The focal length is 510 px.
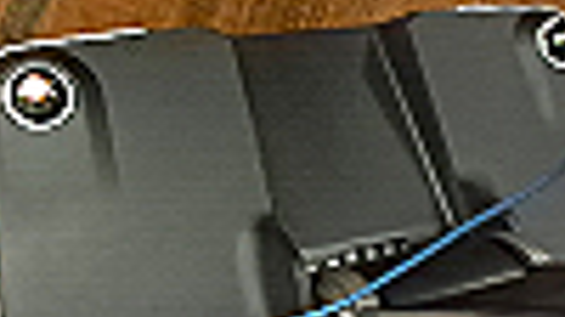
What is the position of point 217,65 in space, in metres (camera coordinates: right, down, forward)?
(-0.057, -0.081, 0.454)

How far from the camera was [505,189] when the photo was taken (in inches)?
20.58

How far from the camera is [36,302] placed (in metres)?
0.371

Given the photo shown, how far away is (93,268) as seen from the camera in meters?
0.388

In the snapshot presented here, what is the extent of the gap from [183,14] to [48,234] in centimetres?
48.2

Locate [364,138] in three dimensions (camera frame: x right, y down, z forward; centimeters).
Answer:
(8.2, -1.9, 52.4)

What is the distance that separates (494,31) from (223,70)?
31.4cm

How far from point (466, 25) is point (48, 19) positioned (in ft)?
1.771

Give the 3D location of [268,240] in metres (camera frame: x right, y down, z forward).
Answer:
(-0.012, 0.068, 0.422)

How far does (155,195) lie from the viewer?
1.370 feet

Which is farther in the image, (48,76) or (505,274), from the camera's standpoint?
(48,76)

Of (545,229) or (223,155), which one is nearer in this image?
(223,155)

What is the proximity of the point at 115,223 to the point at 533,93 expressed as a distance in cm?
45.5

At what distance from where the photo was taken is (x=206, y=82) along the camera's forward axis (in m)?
0.448

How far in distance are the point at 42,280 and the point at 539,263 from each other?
1.215 feet

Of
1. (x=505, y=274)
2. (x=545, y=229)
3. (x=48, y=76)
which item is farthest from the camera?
(x=545, y=229)

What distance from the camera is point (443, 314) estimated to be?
0.987ft

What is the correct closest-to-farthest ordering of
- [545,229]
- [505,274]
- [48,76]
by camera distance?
[505,274] → [48,76] → [545,229]

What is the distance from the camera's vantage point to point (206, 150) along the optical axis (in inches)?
17.34

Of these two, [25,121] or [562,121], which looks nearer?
[25,121]

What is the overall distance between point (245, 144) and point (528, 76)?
332mm

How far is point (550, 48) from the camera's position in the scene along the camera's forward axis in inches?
23.26

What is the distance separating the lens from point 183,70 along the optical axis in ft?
1.464
